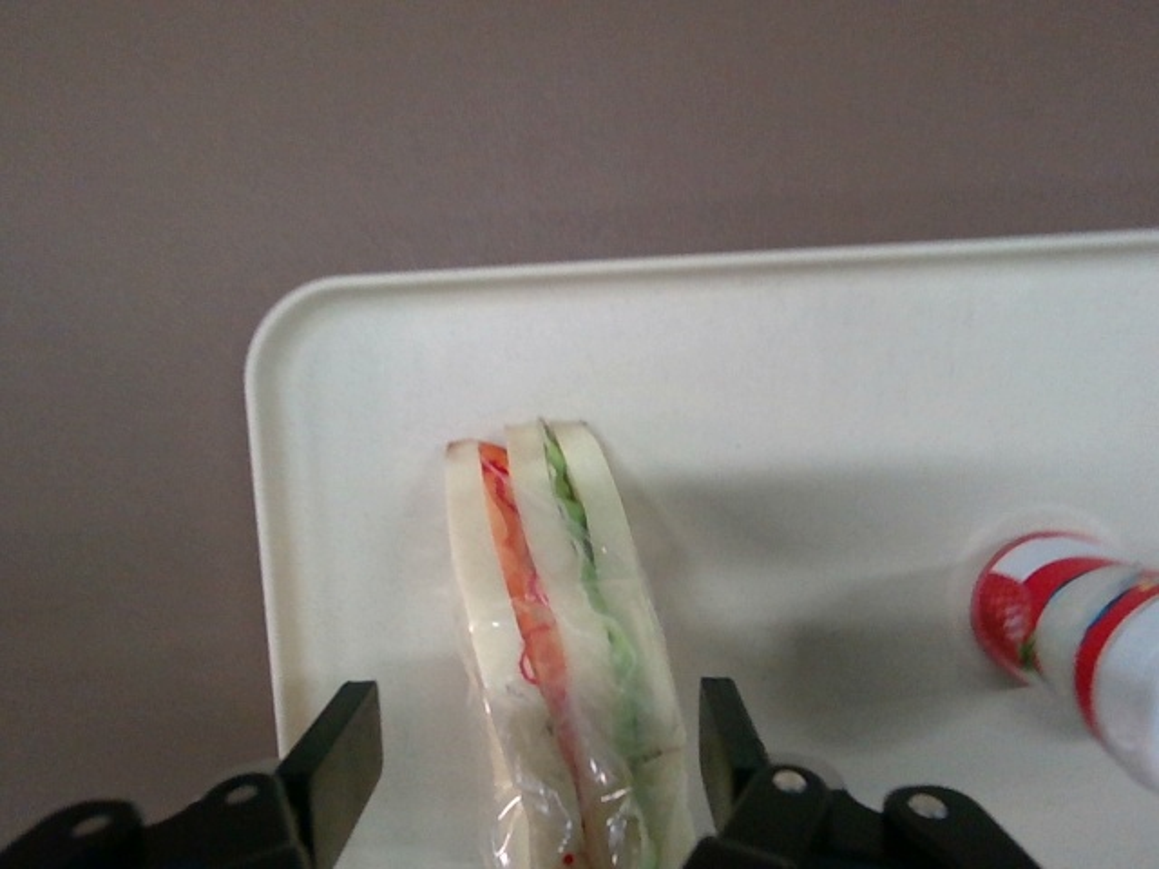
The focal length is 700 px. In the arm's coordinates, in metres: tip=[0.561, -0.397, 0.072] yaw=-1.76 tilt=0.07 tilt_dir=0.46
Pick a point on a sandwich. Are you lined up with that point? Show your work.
Sandwich: pixel (565, 634)
Spot straight below the gripper: (536, 655)
Error right in the picture: about 0.006 m
Error up in the picture: about 0.003 m
Picture right, in the arm's axes = (cos(yaw), sin(yaw)) = (cos(-1.76), sin(-1.76)) = (-0.188, -0.982)
Picture up, in the arm's axes = (-sin(yaw), cos(yaw)) = (0.982, -0.188)
Move = error right * picture right + error up * picture up = 0.006 * (-0.188, -0.982) + 0.003 * (0.982, -0.188) = (0.002, -0.006) m
Target = tip + move = (0.561, -0.397) + (0.002, -0.006) = (0.563, -0.403) m
Length of the move = sqrt(0.002^2 + (-0.006)^2) = 0.006 m
Lined up (within 0.02 m)? 0.006 < 0.02, so yes
